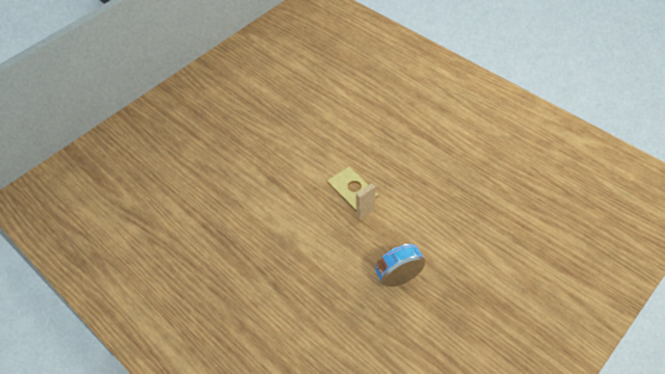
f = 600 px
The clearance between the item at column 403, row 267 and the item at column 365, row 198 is 12.3 cm.
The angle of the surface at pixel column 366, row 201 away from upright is 0°.
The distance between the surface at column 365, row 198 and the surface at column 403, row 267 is 16.2 cm.
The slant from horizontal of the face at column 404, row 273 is 90°.
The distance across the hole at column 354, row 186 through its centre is 2.9 cm.
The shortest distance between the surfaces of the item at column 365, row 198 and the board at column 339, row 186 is 0.8 cm.
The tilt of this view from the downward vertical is 37°.
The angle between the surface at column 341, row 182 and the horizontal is 1°.
